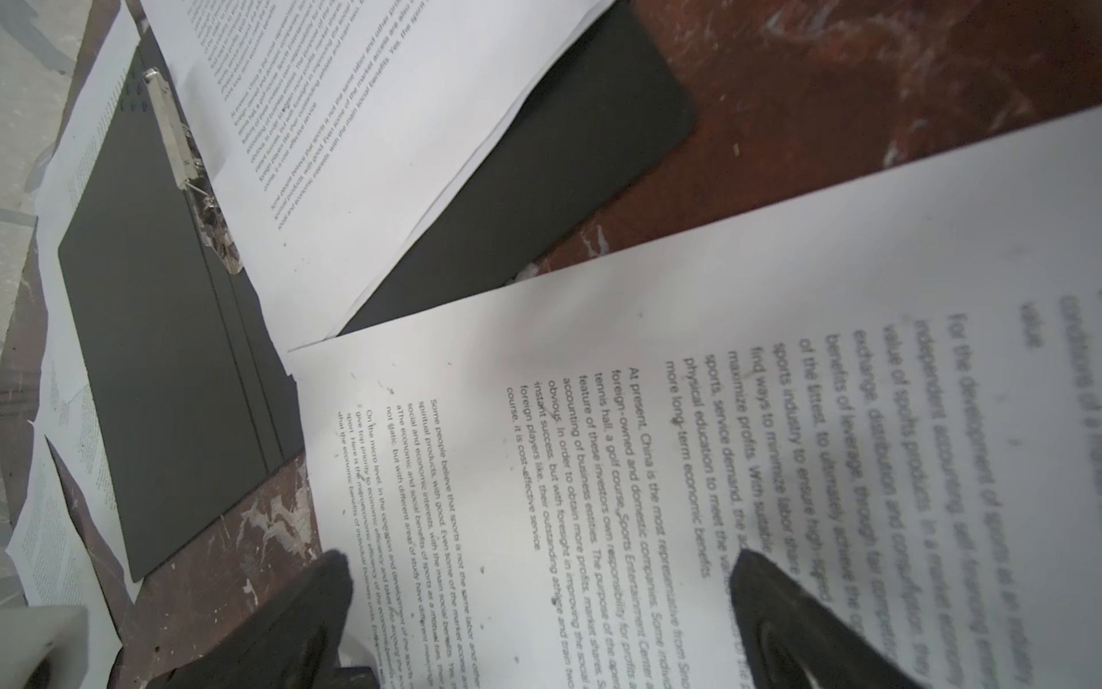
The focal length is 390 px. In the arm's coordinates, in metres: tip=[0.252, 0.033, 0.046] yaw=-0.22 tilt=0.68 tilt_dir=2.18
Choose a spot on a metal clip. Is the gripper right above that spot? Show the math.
Metal clip: pixel (189, 173)
Going straight down, the gripper lands at: (591, 509)
Gap right in the picture ≈ -0.215 m
Gap up in the picture ≈ 0.133 m
Picture right, in the arm's axes = (cos(yaw), sin(yaw)) = (cos(-0.22), sin(-0.22)) = (0.976, -0.218)
Picture up, in the arm's axes = (-sin(yaw), cos(yaw)) = (0.218, 0.976)
Move = gap right × picture right + gap up × picture up = -0.215 × (0.976, -0.218) + 0.133 × (0.218, 0.976) = (-0.181, 0.177) m
New position = tip + move = (0.252, 0.033) + (-0.181, 0.177) = (0.071, 0.210) m
Distance to move = √((-0.181)² + 0.177²) = 0.253 m
Lined up (within 0.02 m)? 0.253 ≥ 0.02, so no
